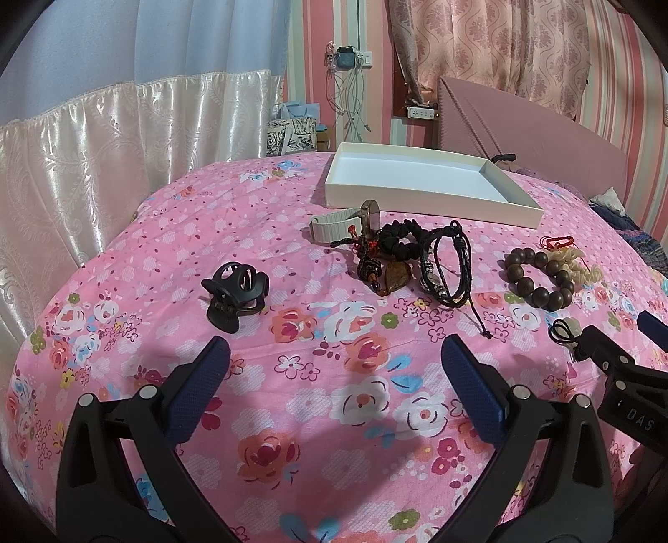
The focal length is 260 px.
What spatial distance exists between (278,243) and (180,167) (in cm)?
42.3

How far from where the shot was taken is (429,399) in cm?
14.0

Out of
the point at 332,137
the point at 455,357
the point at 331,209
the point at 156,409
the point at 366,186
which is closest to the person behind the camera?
the point at 156,409

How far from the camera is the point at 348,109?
114.7 centimetres

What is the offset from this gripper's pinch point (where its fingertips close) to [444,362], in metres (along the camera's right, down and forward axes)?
(0.050, 0.008, -0.028)

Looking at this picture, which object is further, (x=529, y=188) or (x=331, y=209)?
(x=529, y=188)

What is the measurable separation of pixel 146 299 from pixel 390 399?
0.769 feet

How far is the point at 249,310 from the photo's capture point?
0.643 feet

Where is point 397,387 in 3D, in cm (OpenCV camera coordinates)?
(4.1, 7.7, 14.9)

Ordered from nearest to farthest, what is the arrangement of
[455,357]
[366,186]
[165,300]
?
[455,357] < [165,300] < [366,186]

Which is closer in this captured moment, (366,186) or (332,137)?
(366,186)

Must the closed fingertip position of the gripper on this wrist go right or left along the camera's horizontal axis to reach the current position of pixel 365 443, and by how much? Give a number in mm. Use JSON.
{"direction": "right", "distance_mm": 18}

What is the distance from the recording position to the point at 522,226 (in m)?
0.308

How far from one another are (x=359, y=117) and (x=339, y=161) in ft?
2.978

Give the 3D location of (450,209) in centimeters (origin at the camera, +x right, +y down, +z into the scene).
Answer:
(15.4, -7.7, 31.1)

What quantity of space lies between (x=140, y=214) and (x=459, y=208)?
0.514 meters

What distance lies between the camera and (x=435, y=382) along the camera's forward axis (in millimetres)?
148

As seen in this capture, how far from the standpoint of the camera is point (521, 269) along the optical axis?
214 millimetres

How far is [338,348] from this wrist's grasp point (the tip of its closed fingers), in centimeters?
5.0

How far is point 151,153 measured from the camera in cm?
39.5

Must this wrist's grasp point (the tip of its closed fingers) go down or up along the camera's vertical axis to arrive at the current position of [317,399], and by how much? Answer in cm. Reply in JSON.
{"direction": "down", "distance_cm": 4.7}

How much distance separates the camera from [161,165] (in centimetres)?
43.6

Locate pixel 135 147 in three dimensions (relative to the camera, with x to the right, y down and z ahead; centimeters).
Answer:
(-35.6, -21.4, 32.1)

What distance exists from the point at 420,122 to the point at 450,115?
18.7cm

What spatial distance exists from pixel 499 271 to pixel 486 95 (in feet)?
4.331

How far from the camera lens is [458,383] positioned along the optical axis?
8.7cm

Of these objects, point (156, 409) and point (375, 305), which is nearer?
point (156, 409)
